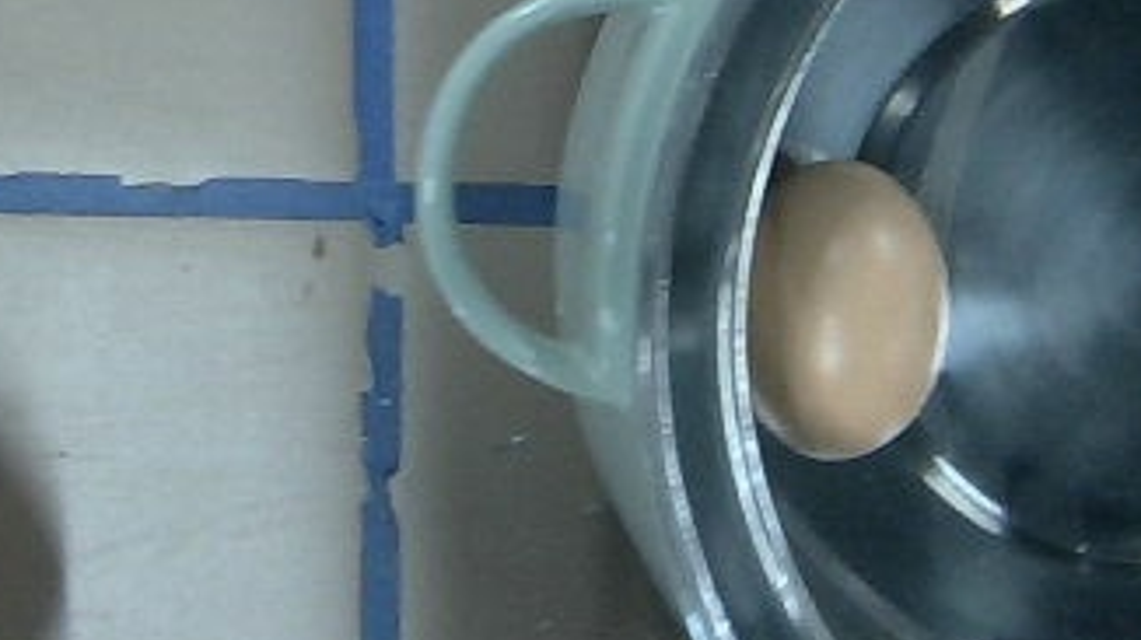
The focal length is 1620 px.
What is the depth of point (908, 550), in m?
0.344
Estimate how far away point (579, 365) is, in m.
0.271
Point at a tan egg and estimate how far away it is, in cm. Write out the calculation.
Pixel: (848, 264)
Opposite edges: (848, 162), (848, 456)
Size in pixels = 456 - 162 = 294 px
Real size ≈ 5.7 cm
Distance = focal length * real size / size in pixels = 1620 * 5.7 / 294 = 31.4 cm
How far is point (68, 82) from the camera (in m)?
0.394
